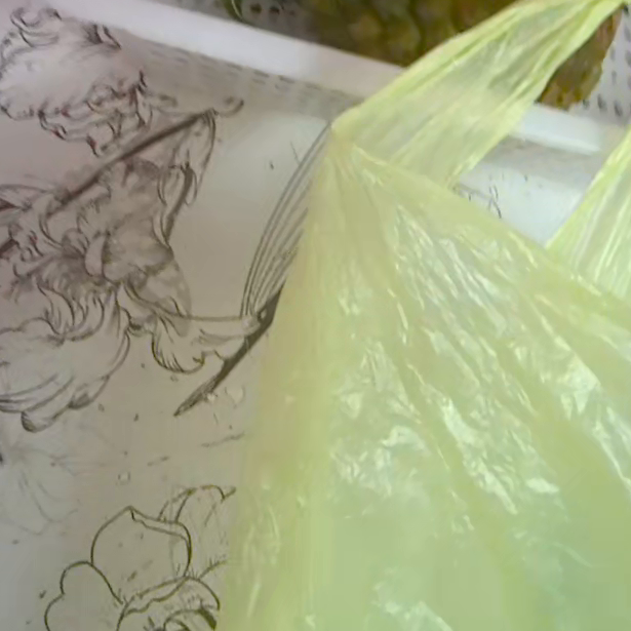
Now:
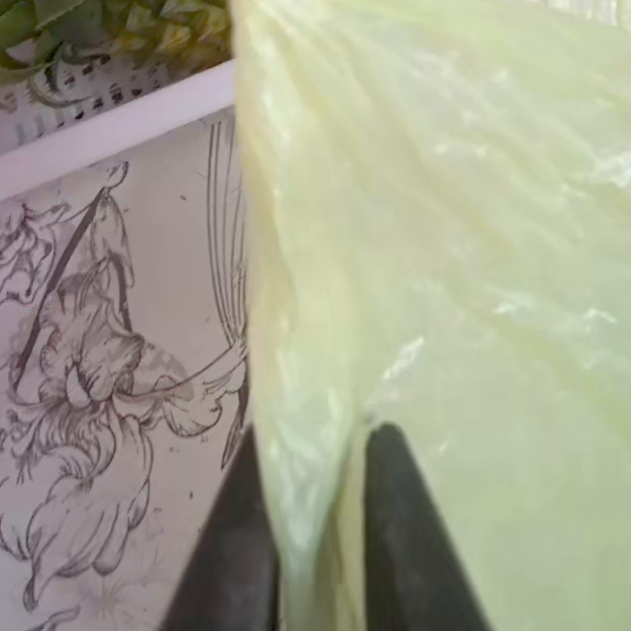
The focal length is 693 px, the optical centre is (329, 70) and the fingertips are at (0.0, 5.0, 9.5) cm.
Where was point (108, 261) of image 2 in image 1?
[181, 170]
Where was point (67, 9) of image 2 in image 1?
out of view
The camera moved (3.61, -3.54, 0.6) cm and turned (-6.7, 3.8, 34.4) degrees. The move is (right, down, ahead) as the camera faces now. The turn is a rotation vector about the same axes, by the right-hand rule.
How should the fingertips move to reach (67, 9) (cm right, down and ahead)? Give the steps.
Match in image 1: out of view, so can't triangulate
Depth by eye ≈ 24.9 cm
Right of the camera = (x - centre x) · depth / focal length = (67 - 329) · 24.9 / 693 = -9.4 cm
Down from the camera = (y - centre y) · depth / focal length = (9 - 70) · 24.9 / 693 = -2.2 cm
From the fingertips = (right, down, depth) - fingertips = (-9.4, -2.2, 24.9) - (0.0, 5.0, 9.5) = (-9.4, -7.2, 15.4) cm
Between the fingers? no
